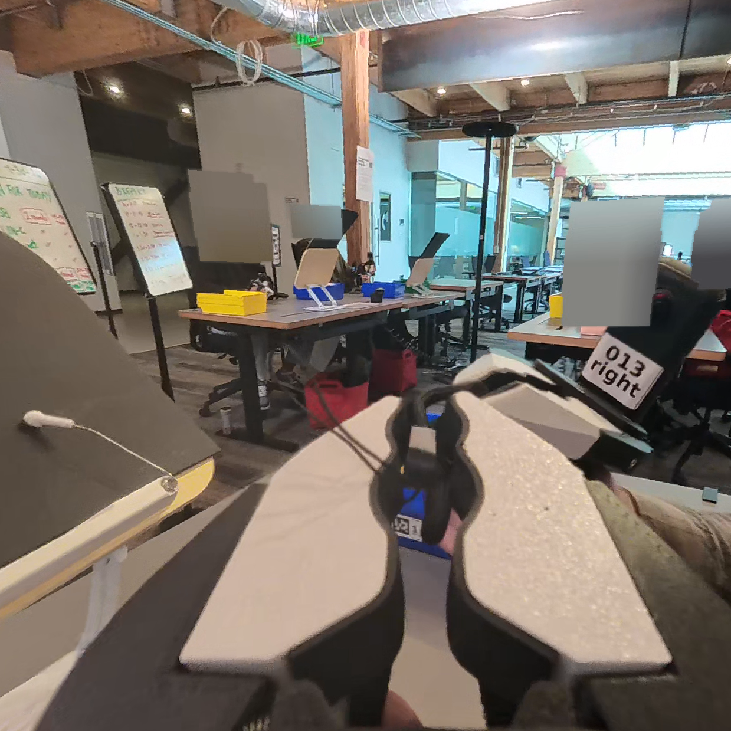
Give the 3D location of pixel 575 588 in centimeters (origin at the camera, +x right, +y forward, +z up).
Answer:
(3.2, 6.4, -3.4)

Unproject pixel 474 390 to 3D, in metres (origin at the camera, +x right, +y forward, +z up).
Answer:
(0.038, 0.158, -0.010)

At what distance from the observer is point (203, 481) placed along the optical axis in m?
0.392

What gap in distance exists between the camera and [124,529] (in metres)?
0.309

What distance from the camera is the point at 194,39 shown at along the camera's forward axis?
5.194 metres

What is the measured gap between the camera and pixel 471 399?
0.118 meters

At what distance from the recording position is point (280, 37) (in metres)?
5.264

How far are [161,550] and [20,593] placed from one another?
331 mm

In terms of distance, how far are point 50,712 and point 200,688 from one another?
17 millimetres

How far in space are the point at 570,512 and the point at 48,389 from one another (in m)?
0.379

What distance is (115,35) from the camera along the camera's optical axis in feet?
19.391

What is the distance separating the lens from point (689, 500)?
614 millimetres

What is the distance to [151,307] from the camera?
1.742 metres

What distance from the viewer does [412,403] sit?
0.138 m

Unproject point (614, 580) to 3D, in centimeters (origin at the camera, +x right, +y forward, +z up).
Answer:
(3.9, 6.5, -3.4)
